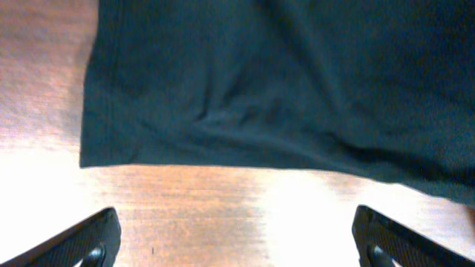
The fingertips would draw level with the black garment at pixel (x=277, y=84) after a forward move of 0.10m.
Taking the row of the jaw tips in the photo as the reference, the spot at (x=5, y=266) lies below it.
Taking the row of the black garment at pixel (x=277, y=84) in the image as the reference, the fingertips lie below it.
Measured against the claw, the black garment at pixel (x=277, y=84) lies right.
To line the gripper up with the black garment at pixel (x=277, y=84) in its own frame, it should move 0.03m right and 0.03m up.
